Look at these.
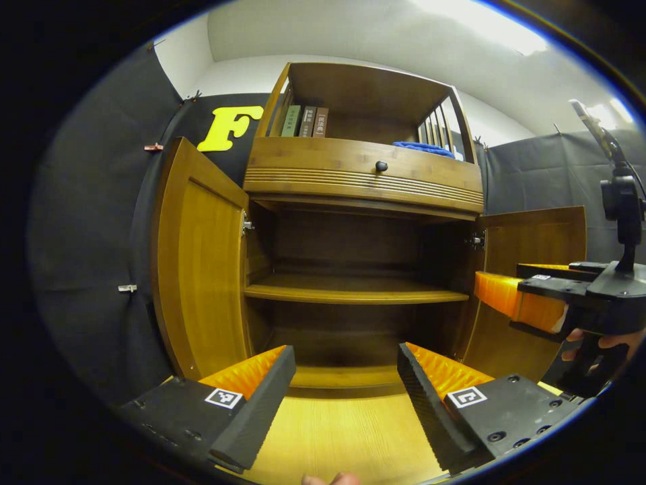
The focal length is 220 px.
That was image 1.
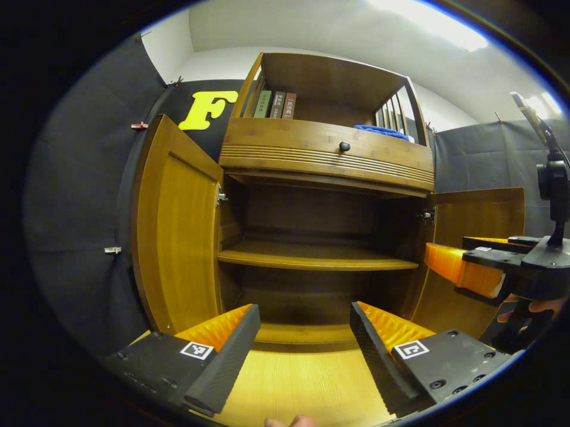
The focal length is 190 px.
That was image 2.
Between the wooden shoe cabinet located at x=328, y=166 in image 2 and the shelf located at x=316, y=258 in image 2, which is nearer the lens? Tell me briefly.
That would be the wooden shoe cabinet.
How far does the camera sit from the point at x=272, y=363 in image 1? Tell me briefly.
Close to 11.8 cm.
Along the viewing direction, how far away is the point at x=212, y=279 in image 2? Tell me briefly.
It's about 38.5 cm away.
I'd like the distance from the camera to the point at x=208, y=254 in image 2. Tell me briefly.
Close to 36.4 cm.
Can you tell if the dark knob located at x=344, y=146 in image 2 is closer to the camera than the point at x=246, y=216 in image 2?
yep
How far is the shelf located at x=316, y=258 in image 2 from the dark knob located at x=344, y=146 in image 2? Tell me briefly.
~33.1 cm
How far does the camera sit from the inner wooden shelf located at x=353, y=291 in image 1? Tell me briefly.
I'd say 50.0 cm.
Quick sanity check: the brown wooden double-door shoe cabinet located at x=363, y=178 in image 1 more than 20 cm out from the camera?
yep
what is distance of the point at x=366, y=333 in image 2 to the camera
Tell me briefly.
9.1 cm, roughly.
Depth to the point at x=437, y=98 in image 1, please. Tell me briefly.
It's roughly 56.0 cm from the lens.
